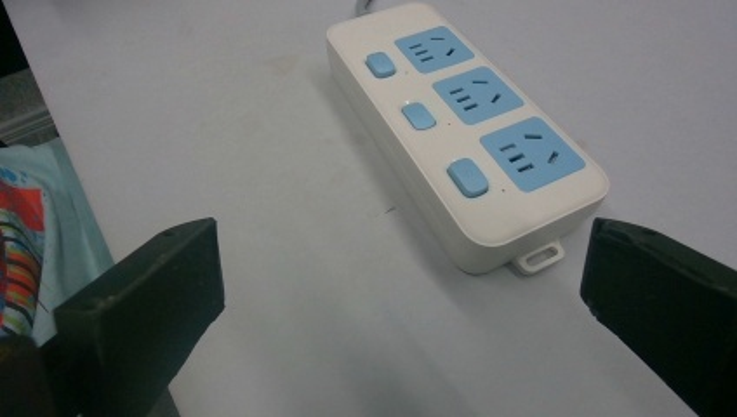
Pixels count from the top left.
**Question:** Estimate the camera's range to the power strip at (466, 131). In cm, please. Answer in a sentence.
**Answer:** Relative to the camera, the power strip at (466, 131) sits at a depth of 17 cm.

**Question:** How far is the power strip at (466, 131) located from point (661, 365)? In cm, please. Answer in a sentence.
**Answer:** The 3D distance between the power strip at (466, 131) and point (661, 365) comes to 12 cm.

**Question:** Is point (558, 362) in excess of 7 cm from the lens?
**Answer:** Yes.

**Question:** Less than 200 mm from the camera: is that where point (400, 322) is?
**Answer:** Yes.

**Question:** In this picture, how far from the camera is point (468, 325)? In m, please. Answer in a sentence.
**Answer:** Relative to the camera, point (468, 325) sits at a depth of 0.15 m.

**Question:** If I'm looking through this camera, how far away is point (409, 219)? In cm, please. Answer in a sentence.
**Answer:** Point (409, 219) lies at roughly 18 cm from the camera.

